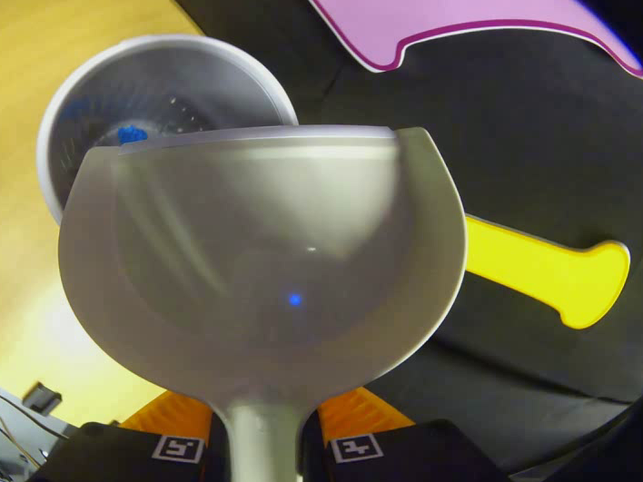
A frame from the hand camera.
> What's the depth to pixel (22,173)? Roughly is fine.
23 centimetres
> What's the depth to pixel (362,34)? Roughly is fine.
21 centimetres
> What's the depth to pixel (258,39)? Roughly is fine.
30 centimetres
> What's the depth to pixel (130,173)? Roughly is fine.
15 centimetres
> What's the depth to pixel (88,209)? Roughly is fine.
12 centimetres
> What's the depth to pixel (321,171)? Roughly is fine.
17 centimetres
